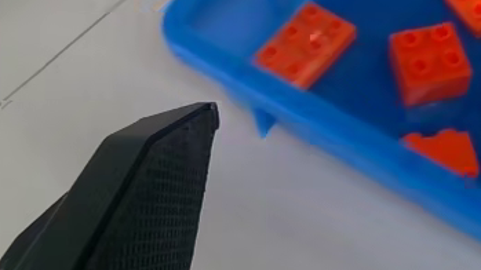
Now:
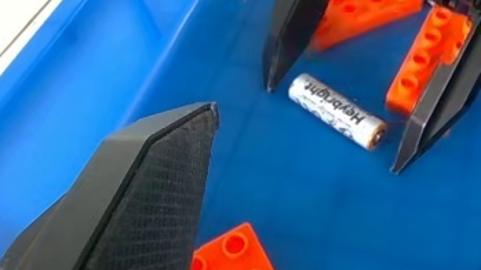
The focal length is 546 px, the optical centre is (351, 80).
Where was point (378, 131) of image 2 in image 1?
out of view
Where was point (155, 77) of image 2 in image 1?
out of view
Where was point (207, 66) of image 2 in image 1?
out of view
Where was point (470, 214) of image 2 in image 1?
out of view
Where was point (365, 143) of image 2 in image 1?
out of view
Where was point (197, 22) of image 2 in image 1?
out of view
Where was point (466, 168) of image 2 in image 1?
out of view
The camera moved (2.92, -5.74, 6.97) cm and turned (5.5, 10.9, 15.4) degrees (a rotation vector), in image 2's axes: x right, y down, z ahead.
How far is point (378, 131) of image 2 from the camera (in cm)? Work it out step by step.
Match in image 1: out of view, so can't triangulate
Depth by eye ≈ 21.9 cm
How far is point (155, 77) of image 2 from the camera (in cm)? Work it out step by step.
Match in image 1: out of view, so can't triangulate
Depth by eye ≈ 25.0 cm
